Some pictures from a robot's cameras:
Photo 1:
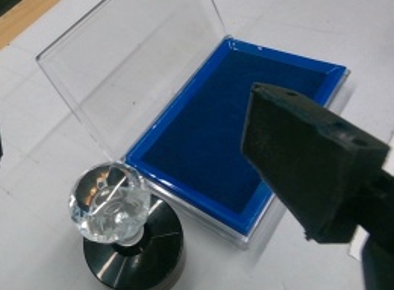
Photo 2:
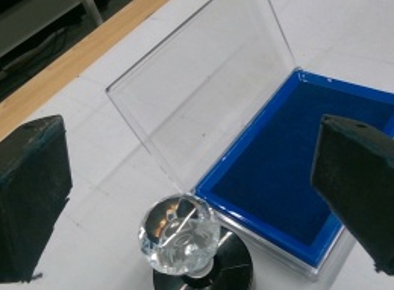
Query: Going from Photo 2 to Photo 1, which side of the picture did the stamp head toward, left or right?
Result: Left.
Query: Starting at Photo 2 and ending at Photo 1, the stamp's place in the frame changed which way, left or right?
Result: Left.
